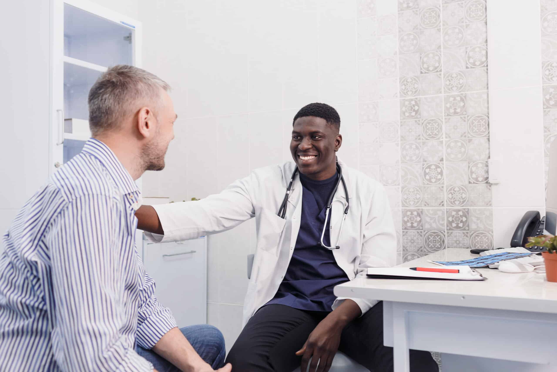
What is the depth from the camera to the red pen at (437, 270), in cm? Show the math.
Opposite edges: (410, 268), (459, 271)
Real size across the view ≈ 13.5 cm
Apparent size = √((459 - 410)² + (271 - 268)²) = 49 px
Focal length ≈ 470 px
Depth = focal length × real size / apparent size = 470 × 13.5 / 49 = 129.5 cm
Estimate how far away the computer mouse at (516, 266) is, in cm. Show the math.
Opposite edges: (497, 267), (534, 267)
Real size across the view ≈ 11.1 cm
Apparent size = 534 - 497 = 37 px
Depth = focal length × real size / apparent size = 470 × 11.1 / 37 = 141.0 cm
